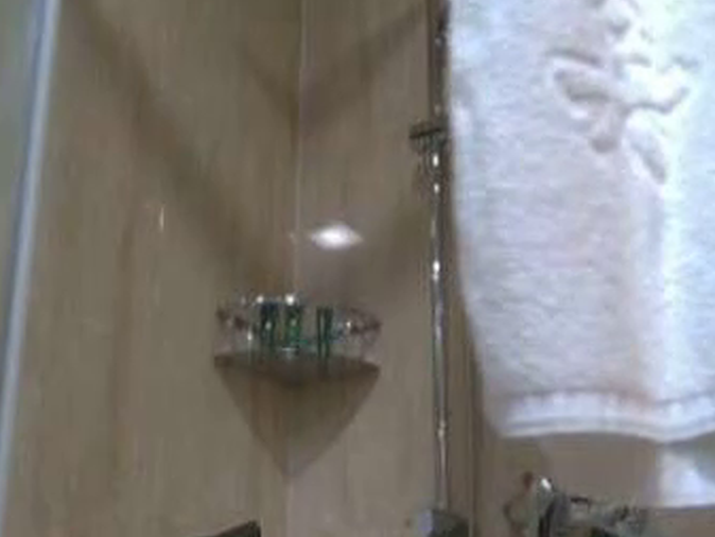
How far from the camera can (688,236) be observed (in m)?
0.362

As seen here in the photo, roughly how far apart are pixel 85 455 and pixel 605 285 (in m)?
0.770

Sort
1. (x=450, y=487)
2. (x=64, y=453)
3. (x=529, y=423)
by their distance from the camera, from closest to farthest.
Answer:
(x=529, y=423)
(x=64, y=453)
(x=450, y=487)

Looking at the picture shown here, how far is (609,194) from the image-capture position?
37.3cm

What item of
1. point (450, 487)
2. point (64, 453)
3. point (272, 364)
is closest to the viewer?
point (64, 453)

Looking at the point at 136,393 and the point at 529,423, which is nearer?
the point at 529,423

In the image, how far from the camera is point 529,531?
966mm

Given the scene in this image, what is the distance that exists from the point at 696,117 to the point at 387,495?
0.836 m

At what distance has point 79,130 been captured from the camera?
0.986 meters

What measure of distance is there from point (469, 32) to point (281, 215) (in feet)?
2.943

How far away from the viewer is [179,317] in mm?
1082

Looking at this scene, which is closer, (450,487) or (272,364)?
(450,487)

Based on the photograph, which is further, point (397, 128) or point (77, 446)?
point (397, 128)

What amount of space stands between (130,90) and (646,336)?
0.889m

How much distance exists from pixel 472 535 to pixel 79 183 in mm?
669

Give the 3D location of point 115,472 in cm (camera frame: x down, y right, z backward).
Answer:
(20.9, -32.8, -96.2)

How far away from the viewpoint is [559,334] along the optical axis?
1.190 feet

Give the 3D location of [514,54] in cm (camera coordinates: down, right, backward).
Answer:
(-9.1, 9.0, -39.9)

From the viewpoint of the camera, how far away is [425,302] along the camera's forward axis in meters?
1.155

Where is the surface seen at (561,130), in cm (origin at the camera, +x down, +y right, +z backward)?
(-5.8, 11.5, -38.7)

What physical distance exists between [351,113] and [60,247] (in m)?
0.558

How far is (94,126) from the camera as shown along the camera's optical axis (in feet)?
3.300

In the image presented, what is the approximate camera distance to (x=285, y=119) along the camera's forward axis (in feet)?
4.337
